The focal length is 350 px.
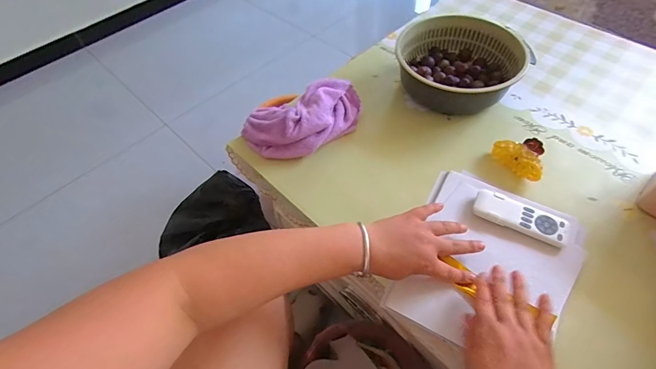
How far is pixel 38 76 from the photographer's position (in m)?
1.579

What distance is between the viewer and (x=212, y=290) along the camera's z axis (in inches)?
13.41

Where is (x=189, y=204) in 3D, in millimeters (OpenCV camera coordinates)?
(-367, 54, 939)

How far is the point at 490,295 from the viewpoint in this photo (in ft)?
1.353

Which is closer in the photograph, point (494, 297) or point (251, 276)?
point (251, 276)

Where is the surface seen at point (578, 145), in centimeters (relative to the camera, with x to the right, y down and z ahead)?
(42.5, -6.6, 60.1)

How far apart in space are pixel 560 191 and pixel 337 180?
0.344 meters

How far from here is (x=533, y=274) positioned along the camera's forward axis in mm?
465

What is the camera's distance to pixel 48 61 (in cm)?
158.8

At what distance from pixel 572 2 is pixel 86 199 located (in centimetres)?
175.6

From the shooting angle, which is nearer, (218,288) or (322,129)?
(218,288)

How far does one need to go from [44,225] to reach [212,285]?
1.258 m

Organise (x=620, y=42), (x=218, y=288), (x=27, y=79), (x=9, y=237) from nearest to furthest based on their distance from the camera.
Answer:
(x=218, y=288)
(x=620, y=42)
(x=9, y=237)
(x=27, y=79)

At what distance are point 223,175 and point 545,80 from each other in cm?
73.5

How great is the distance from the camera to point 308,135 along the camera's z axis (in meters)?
0.587

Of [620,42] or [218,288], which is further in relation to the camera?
[620,42]

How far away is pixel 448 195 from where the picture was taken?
1.768ft

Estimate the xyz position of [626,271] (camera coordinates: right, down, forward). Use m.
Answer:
(0.401, 0.117, 0.475)

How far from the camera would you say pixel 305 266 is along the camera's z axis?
0.392 meters

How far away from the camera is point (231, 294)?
0.353 meters

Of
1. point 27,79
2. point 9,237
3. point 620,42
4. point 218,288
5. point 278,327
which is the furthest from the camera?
point 27,79

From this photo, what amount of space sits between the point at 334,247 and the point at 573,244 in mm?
334

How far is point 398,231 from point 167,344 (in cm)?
27.3
